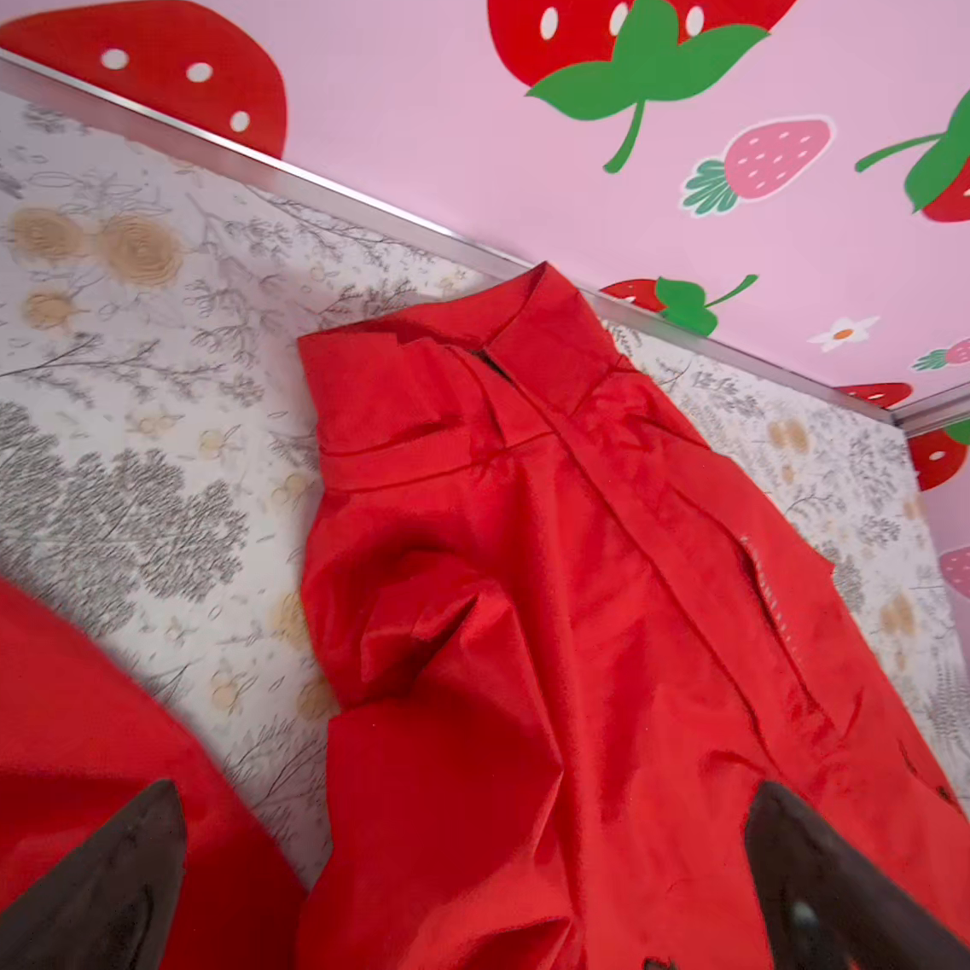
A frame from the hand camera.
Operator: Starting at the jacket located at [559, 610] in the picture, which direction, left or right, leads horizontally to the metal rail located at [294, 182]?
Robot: Left.
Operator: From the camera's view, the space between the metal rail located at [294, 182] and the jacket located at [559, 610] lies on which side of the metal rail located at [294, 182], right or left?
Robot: Right.
